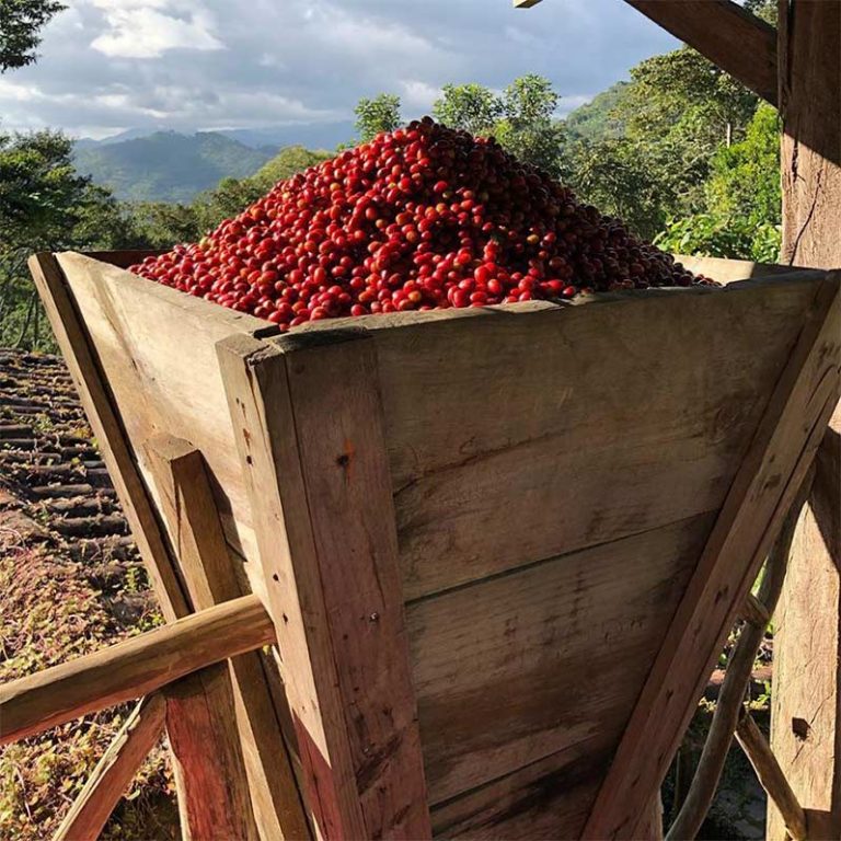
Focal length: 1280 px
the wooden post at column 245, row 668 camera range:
1.32 m.
